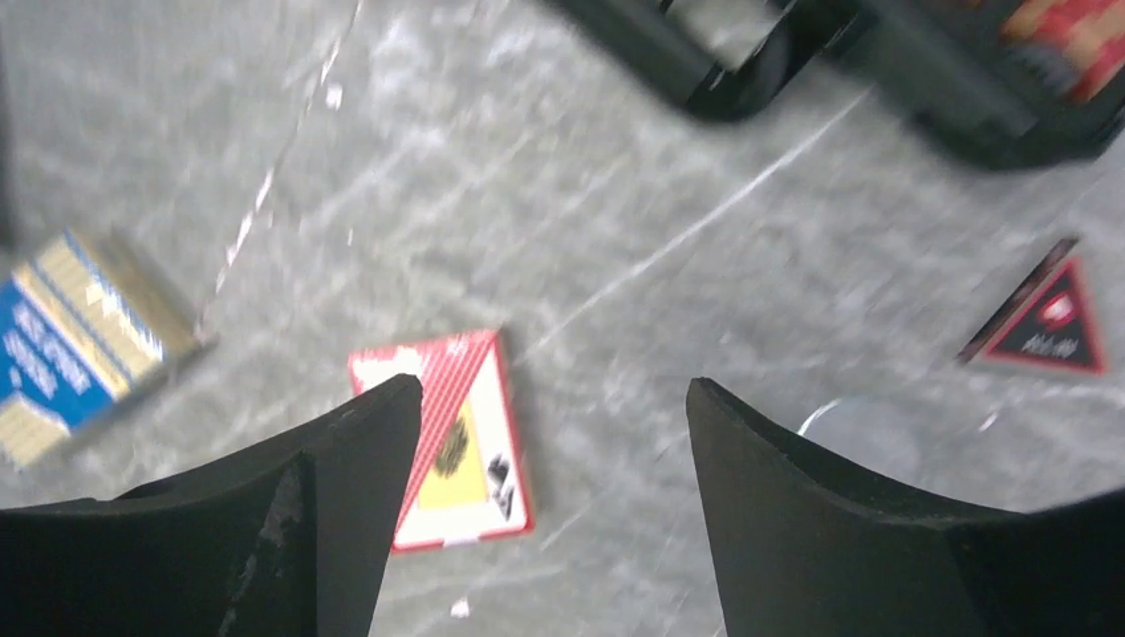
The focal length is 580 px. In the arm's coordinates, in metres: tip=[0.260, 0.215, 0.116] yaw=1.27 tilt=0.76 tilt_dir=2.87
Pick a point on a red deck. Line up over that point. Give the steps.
Red deck: at (458, 445)
Going straight down, the gripper lands at: (569, 328)
Error right in the image ≈ -0.047 m
Error up in the image ≈ -0.047 m
Image right, in the arm's axes = (cos(yaw), sin(yaw)) = (cos(1.27), sin(1.27)) = (0.296, 0.955)
Image up, in the arm's axes = (-sin(yaw), cos(yaw)) = (-0.955, 0.296)
Move = error right × image right + error up × image up = -0.047 × (0.296, 0.955) + (-0.047) × (-0.955, 0.296) = (0.031, -0.059) m
Goal = tip + move = (0.260, 0.215) + (0.031, -0.059) = (0.291, 0.156) m
Length of the move = √(0.031² + (-0.059)²) = 0.067 m
Lined up already (within 0.02 m)? 0.067 ≥ 0.02, so no
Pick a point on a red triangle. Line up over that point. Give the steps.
Red triangle: at (1047, 319)
Going straight down, the gripper lands at: (569, 328)
Error right in the image ≈ 0.211 m
Error up in the image ≈ 0.005 m
Image right, in the arm's axes = (cos(yaw), sin(yaw)) = (cos(1.27), sin(1.27)) = (0.296, 0.955)
Image up, in the arm's axes = (-sin(yaw), cos(yaw)) = (-0.955, 0.296)
Move = error right × image right + error up × image up = 0.211 × (0.296, 0.955) + 0.005 × (-0.955, 0.296) = (0.058, 0.203) m
Goal = tip + move = (0.260, 0.215) + (0.058, 0.203) = (0.318, 0.418) m
Length of the move = √(0.058² + 0.203²) = 0.211 m
Lined up already (within 0.02 m)? 0.211 ≥ 0.02, so no
